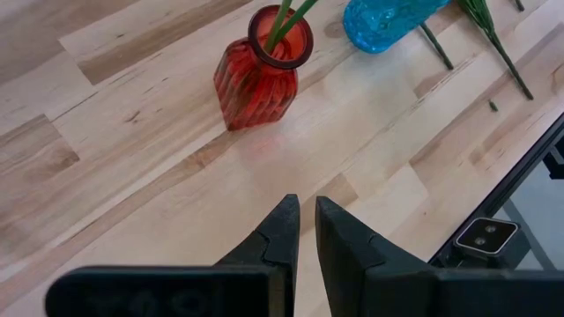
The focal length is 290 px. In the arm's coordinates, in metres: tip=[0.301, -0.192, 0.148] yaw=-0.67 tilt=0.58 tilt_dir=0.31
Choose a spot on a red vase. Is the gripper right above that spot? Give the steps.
Red vase: at (256, 74)
Where the gripper would land: (238, 203)
Error right in the picture ≈ -0.006 m (as if seen from straight overhead; perspective puts the point's pixel right of the landing spot)
Error up in the picture ≈ 0.080 m
Picture right, in the arm's axes = (cos(yaw), sin(yaw)) = (cos(-0.67), sin(-0.67)) = (0.784, -0.621)
Picture up, in the arm's axes = (-sin(yaw), cos(yaw)) = (0.621, 0.784)
Move = error right × picture right + error up × picture up = -0.006 × (0.784, -0.621) + 0.080 × (0.621, 0.784) = (0.045, 0.066) m
Goal = tip + move = (0.301, -0.192) + (0.045, 0.066) = (0.346, -0.126) m
Length of the move = √(0.045² + 0.066²) = 0.080 m
Lined up (within 0.02 m)? 0.080 ≥ 0.02, so no
